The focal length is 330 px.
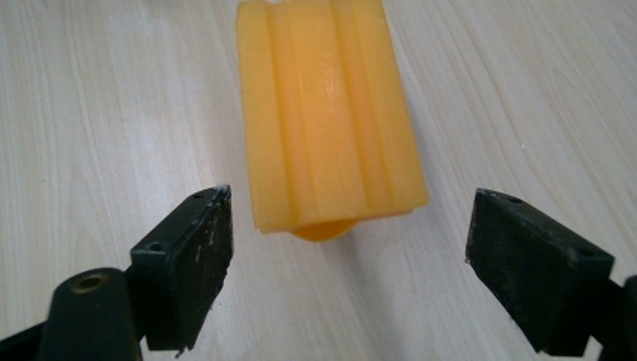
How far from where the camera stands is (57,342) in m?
0.048

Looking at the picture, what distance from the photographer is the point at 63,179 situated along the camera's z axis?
21.7 centimetres

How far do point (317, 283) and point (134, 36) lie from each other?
0.226m

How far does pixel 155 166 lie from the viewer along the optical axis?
8.71 inches

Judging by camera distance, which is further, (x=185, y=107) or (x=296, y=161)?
(x=185, y=107)

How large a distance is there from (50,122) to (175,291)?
0.768 ft

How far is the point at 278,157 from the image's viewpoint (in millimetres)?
133

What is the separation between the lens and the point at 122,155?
222 millimetres

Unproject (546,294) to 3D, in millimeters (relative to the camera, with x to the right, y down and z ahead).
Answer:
(48, 24, 69)

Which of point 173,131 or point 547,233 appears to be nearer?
point 547,233

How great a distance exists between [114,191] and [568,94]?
1.091 ft

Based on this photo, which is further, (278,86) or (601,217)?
(601,217)

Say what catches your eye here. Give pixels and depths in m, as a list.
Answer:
- orange block [328, 113]: 0.139 m

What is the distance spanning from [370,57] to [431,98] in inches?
4.33

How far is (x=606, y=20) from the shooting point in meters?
0.260

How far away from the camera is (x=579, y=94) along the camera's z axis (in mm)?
244

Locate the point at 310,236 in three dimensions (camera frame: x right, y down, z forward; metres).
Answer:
(-0.004, 0.027, 0.153)

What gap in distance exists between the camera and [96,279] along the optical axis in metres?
0.063
